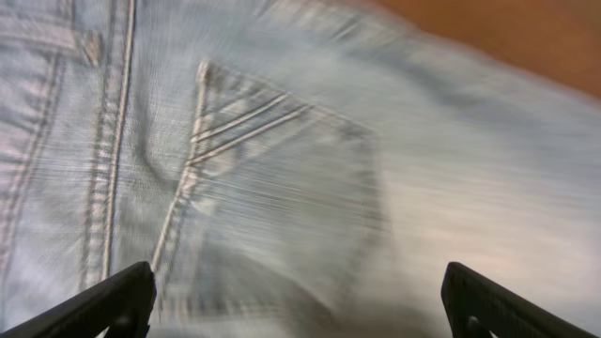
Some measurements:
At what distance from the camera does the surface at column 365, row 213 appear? about 20.5 centimeters
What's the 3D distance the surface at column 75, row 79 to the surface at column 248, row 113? about 9.2 centimeters
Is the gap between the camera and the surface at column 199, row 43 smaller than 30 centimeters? yes
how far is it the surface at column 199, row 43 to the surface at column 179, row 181 about 8.2 centimeters
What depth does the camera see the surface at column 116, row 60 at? about 16.6 centimeters
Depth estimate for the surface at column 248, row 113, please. about 18.5 centimeters
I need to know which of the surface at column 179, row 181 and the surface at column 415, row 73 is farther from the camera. the surface at column 415, row 73
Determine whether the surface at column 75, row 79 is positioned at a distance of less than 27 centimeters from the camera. yes
